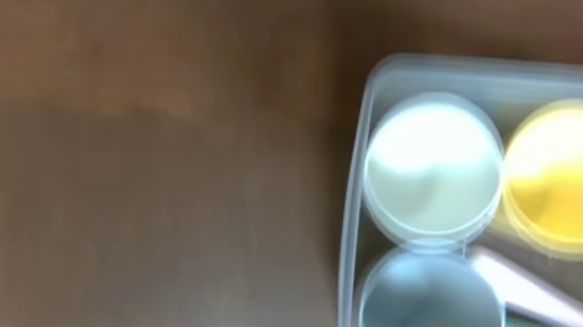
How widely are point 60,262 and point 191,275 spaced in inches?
3.85

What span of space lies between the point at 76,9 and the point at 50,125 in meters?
0.092

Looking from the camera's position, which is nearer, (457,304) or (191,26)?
(457,304)

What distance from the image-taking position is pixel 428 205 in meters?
0.278

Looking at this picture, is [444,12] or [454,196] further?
[444,12]

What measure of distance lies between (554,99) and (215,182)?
0.220 metres

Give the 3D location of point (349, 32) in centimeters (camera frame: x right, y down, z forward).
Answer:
(4.3, -9.7, 36.2)

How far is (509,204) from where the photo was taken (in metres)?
0.264

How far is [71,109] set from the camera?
13.75 inches

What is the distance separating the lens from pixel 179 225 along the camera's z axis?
340mm

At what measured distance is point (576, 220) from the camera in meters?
0.282

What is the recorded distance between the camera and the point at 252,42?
0.359 metres

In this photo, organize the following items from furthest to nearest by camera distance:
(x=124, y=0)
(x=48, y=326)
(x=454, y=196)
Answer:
(x=124, y=0), (x=48, y=326), (x=454, y=196)

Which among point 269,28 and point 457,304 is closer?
point 457,304

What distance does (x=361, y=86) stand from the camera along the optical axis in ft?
1.169

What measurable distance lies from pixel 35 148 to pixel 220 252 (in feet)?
0.525

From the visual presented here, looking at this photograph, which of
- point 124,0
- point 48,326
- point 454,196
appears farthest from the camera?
point 124,0

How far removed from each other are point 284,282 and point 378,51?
184 millimetres

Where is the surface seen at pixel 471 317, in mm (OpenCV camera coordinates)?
(104, 89, 274)

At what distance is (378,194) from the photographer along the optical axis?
0.270 meters

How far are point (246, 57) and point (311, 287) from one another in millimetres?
176

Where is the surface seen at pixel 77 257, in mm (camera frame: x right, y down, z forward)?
(-157, 69, 334)

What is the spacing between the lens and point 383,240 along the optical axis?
340 mm
